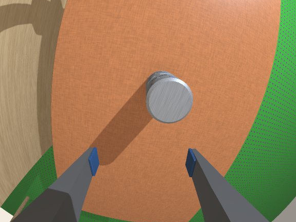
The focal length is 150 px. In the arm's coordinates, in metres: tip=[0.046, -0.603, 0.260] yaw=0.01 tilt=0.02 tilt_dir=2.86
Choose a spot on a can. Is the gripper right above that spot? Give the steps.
Can: pixel (168, 97)
Spot straight below the gripper: (144, 93)
Error right in the picture ≈ 0.032 m
Error up in the picture ≈ 0.024 m, ignoring height (the point only appears below the landing spot because of the viewpoint)
Picture right, in the arm's axes = (cos(yaw), sin(yaw)) = (cos(0.01), sin(0.01)) = (1.000, 0.010)
Picture up, in the arm's axes = (-sin(yaw), cos(yaw)) = (-0.010, 1.000)
Move = error right × picture right + error up × picture up = 0.032 × (1.000, 0.010) + 0.024 × (-0.010, 1.000) = (0.032, 0.024) m
New position = tip + move = (0.046, -0.603) + (0.032, 0.024) = (0.078, -0.579) m
Length of the move = √(0.032² + 0.024²) = 0.040 m
Lined up (within 0.02 m)? 0.040 ≥ 0.02, so no
